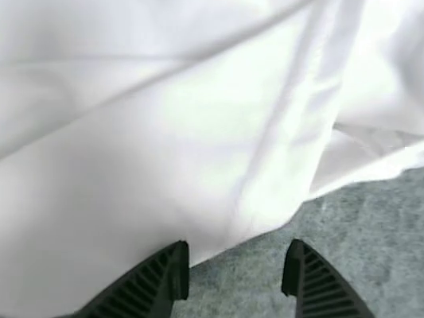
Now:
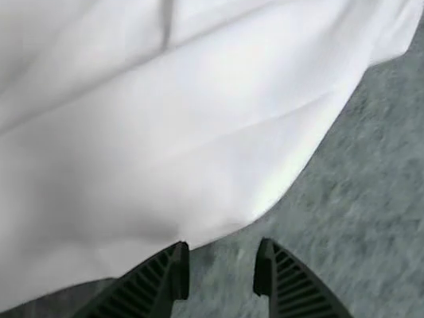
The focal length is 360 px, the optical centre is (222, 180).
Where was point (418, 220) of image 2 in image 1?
out of view
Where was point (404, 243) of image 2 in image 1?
out of view
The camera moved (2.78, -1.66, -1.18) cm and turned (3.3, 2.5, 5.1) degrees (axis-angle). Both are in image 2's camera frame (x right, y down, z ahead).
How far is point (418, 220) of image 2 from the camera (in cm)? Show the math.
Same point in image 1: out of view, so can't triangulate
Estimated depth: about 16.1 cm
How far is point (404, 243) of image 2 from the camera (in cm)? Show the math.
Same point in image 1: out of view, so can't triangulate
Estimated depth: about 16.0 cm
